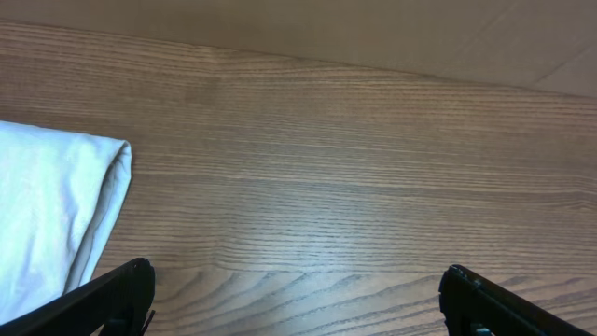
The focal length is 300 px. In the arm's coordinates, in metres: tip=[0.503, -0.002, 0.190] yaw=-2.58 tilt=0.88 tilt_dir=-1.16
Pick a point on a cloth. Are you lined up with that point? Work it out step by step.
Cloth: pixel (65, 168)
Where the gripper would land if it went straight down: (258, 291)
Offset right in the image ≈ -0.158 m
Offset up in the image ≈ 0.084 m
Image right, in the arm's axes = (cos(yaw), sin(yaw)) = (cos(-2.58), sin(-2.58)) = (-0.846, -0.533)
Image up, in the arm's axes = (-sin(yaw), cos(yaw)) = (0.533, -0.846)
Move = offset right × image right + offset up × image up = -0.158 × (-0.846, -0.533) + 0.084 × (0.533, -0.846) = (0.178, 0.013) m
Target = tip + move = (0.503, -0.002) + (0.178, 0.013) = (0.681, 0.011) m
Length of the move = √(0.178² + 0.013²) = 0.178 m
Lined up (within 0.02 m)? 0.178 ≥ 0.02, so no
